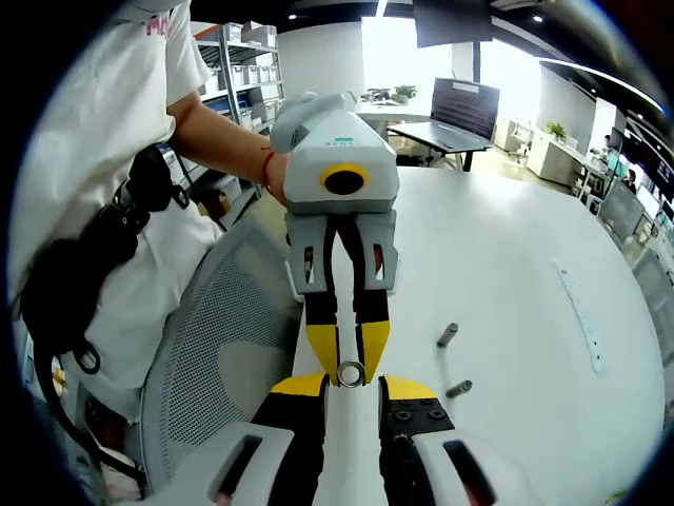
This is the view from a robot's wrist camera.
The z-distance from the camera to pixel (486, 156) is 108.5in.
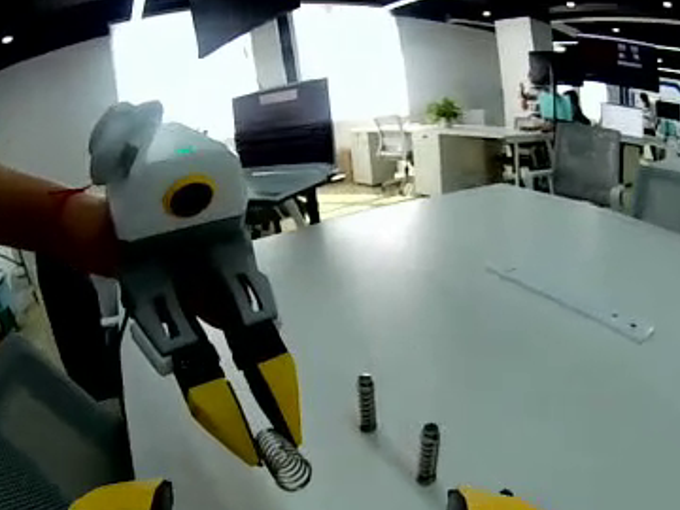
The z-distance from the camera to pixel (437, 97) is 206.1in.
